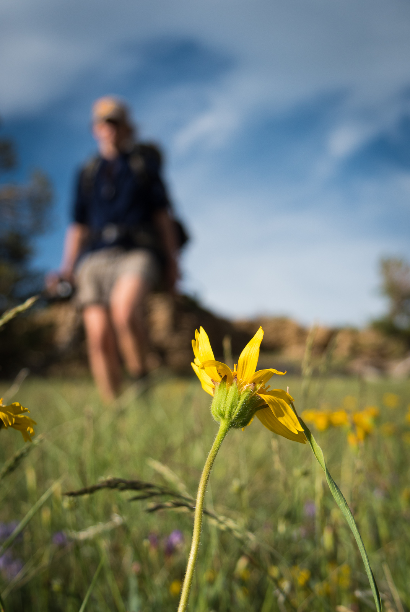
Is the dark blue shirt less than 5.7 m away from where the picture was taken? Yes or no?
Yes

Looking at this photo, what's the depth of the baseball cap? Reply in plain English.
Depth: 2.94 m.

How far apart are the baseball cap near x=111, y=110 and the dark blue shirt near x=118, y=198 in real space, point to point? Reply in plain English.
They're about 0.52 m apart.

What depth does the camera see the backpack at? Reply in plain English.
Its depth is about 2.85 m.

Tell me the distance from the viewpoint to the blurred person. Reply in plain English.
Estimated at 2.81 m.

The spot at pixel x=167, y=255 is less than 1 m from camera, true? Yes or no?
No

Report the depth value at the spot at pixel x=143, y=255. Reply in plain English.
2.74 m.

